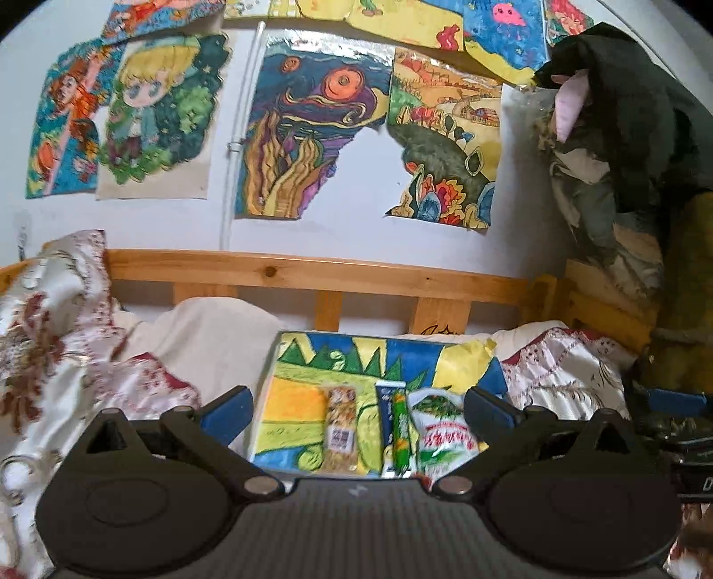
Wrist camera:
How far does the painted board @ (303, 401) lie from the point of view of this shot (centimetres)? approximately 44.6 cm
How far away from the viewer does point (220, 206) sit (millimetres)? approximately 552 mm
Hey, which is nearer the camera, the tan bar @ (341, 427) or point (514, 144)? the tan bar @ (341, 427)
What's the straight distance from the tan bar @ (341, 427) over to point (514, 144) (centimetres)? approximately 67.7 cm
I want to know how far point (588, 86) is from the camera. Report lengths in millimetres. approximately 360 mm
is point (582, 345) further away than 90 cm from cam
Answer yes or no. no
